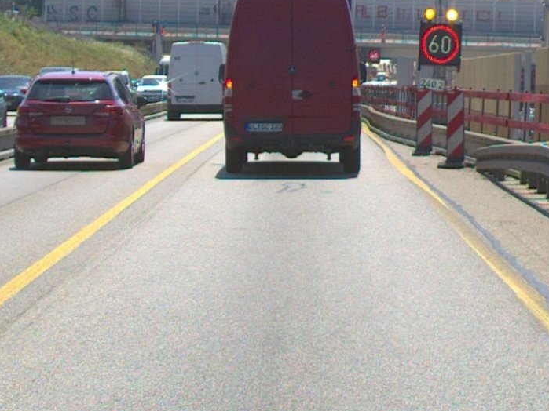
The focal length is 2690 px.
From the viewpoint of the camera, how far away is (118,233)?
24273 millimetres

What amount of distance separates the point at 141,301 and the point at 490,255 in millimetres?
5025

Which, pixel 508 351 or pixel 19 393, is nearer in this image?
pixel 19 393

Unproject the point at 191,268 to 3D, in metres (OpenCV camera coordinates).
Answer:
(-0.63, 0.47, 20.26)

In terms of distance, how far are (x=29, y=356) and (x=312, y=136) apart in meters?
23.4

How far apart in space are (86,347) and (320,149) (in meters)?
24.3

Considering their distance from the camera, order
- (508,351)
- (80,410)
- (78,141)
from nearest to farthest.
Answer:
(80,410)
(508,351)
(78,141)

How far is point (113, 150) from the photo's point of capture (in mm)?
40126

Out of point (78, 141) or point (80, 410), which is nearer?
point (80, 410)

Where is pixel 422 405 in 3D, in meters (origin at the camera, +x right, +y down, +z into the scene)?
(0.68, 0.91, 12.33)

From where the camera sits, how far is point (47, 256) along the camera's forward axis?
69.1ft

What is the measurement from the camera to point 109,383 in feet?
42.1

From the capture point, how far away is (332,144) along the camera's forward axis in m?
37.4

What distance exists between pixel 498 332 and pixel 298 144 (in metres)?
21.8

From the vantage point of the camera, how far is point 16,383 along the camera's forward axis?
12859mm

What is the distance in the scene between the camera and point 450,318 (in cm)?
1643

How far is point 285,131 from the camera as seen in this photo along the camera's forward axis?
37235mm

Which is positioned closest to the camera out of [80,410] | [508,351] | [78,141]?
[80,410]

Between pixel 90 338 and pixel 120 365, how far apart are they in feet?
4.38

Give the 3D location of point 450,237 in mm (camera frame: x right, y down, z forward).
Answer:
(1577, 286, 24141)

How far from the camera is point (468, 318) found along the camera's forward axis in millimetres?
16451

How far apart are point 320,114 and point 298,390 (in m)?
24.8
